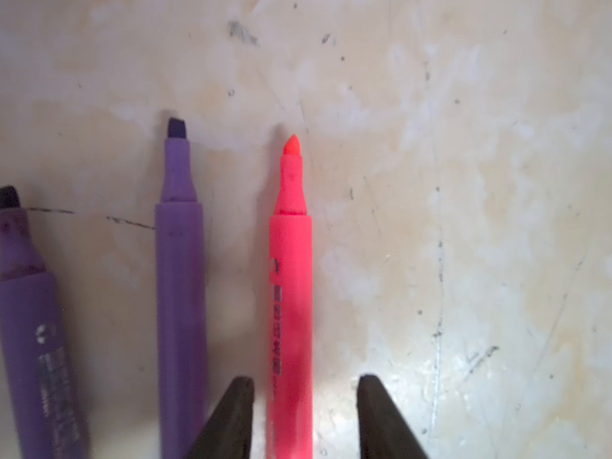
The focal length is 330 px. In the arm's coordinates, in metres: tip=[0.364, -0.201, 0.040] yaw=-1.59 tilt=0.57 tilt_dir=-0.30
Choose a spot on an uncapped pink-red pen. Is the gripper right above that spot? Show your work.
Uncapped pink-red pen: pixel (288, 299)
Spot straight below the gripper: (295, 375)
Error right in the picture ≈ -0.002 m
Error up in the picture ≈ 0.023 m
Picture right, in the arm's axes = (cos(yaw), sin(yaw)) = (cos(-1.59), sin(-1.59)) = (-0.019, -1.000)
Picture up, in the arm's axes = (-sin(yaw), cos(yaw)) = (1.000, -0.019)
Move = error right × picture right + error up × picture up = -0.002 × (-0.019, -1.000) + 0.023 × (1.000, -0.019) = (0.023, 0.002) m
Goal = tip + move = (0.364, -0.201) + (0.023, 0.002) = (0.387, -0.199) m
Distance to move = √(0.023² + 0.002²) = 0.023 m
Lined up (within 0.02 m)? 0.023 ≥ 0.02, so no
